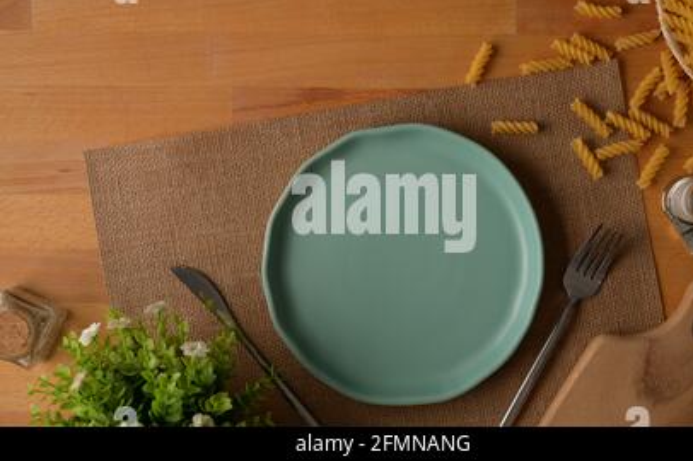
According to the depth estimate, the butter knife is 99.9 cm from the camera.
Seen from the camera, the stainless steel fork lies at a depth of 99.3 cm.
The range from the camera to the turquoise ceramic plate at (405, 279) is 100.1 cm.
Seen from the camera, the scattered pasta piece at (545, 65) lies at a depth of 99.2 cm.
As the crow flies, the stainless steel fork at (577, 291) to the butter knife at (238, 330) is 28.1 cm.
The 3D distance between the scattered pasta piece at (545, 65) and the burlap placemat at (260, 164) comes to 24.8 cm.
